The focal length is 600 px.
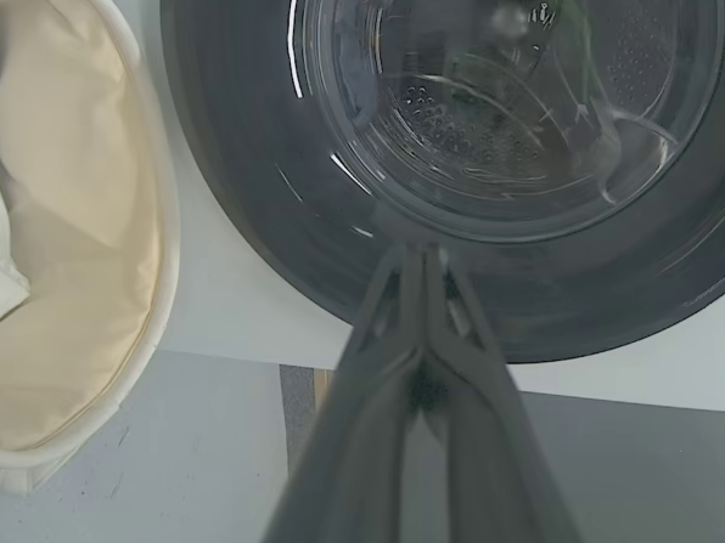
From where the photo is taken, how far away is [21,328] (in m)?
0.538

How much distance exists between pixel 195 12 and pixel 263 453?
1223 millimetres

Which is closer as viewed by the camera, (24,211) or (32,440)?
(32,440)

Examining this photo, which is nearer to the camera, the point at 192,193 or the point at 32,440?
the point at 32,440

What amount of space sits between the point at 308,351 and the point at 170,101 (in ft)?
0.851

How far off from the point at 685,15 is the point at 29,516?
89.0 cm

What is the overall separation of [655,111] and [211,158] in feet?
1.186

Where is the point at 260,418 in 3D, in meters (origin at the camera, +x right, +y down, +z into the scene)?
(-0.236, 0.348, 1.466)

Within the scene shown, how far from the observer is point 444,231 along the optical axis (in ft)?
1.725

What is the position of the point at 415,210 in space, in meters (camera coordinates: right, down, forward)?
(0.048, -0.055, 0.534)

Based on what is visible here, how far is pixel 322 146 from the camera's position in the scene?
0.524 metres

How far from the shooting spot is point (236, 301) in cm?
59.1

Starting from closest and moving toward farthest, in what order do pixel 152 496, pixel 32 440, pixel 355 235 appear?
pixel 32 440 → pixel 355 235 → pixel 152 496

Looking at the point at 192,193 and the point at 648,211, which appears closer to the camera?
the point at 648,211

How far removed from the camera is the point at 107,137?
52.2 cm

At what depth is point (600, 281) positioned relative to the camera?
1.559 ft

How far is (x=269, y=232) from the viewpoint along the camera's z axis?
507mm

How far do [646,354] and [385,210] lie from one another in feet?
0.892

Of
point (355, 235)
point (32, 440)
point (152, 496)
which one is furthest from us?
point (152, 496)

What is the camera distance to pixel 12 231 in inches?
22.00

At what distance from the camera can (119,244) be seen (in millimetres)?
556

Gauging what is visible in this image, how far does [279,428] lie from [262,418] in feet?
0.405

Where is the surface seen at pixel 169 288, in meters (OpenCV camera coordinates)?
(-0.168, 0.015, 0.548)
